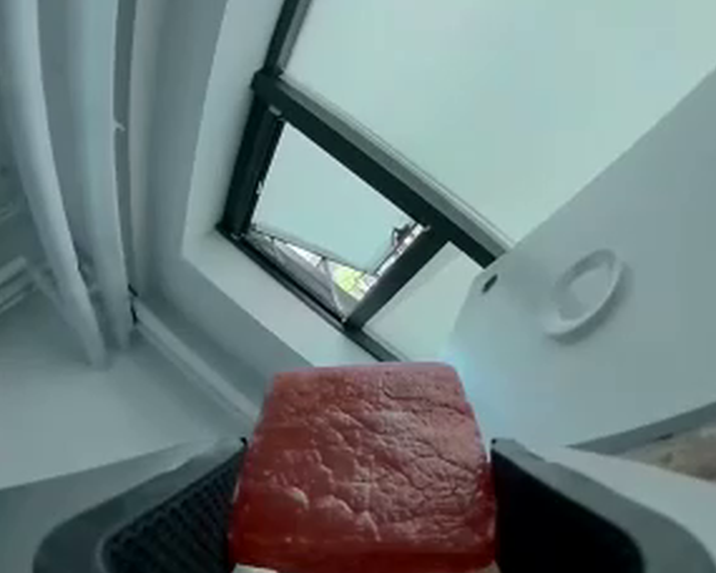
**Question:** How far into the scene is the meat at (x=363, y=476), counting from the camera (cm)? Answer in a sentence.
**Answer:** Looking through the camera, the meat at (x=363, y=476) is about 10.4 centimetres away.

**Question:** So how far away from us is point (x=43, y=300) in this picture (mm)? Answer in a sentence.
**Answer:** Point (x=43, y=300) appears at a camera distance of 2187 millimetres.

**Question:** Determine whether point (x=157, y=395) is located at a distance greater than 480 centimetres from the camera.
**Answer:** no

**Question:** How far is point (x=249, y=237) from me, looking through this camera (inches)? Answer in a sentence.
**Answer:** The depth of point (x=249, y=237) is 75.5 inches.

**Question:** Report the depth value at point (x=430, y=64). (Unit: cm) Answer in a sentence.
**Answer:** Looking through the camera, point (x=430, y=64) is about 101.1 centimetres away.

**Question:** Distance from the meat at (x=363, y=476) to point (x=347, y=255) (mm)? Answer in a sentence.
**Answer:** The actual distance between point (x=347, y=255) and the meat at (x=363, y=476) is close to 1892 millimetres.

